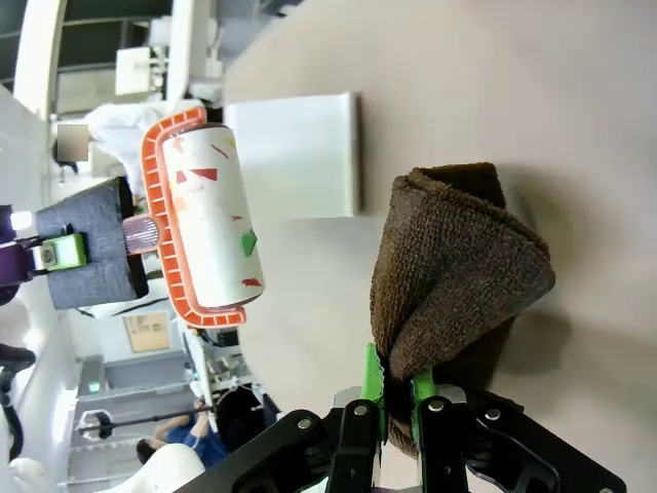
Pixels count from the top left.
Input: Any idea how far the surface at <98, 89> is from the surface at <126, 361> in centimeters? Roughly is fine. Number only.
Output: 390
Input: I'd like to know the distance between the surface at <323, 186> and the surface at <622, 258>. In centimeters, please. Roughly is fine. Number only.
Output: 22
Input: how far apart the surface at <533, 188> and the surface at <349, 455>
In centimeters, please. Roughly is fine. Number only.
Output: 16
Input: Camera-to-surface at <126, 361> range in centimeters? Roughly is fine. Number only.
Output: 486
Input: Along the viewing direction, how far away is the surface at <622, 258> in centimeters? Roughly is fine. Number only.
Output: 13
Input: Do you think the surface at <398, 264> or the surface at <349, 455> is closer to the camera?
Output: surface at <349, 455>
